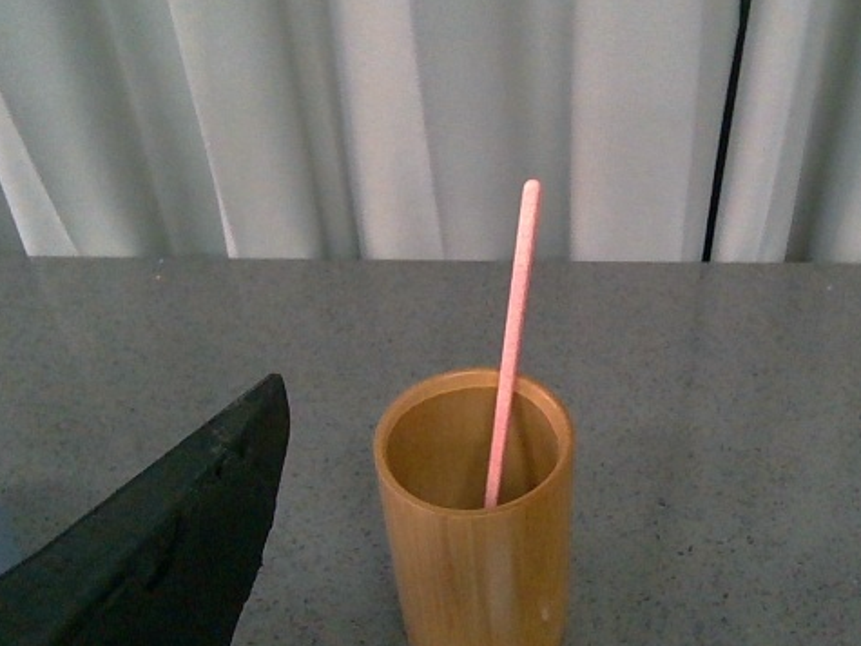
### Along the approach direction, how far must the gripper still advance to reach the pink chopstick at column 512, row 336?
About 0.170m

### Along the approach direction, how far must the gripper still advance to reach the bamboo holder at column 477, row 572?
About 0.100m

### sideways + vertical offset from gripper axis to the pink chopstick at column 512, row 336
0.008m left; 0.123m down

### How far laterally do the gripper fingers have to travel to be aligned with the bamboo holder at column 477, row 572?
0.022m left

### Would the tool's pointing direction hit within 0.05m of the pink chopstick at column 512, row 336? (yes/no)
No

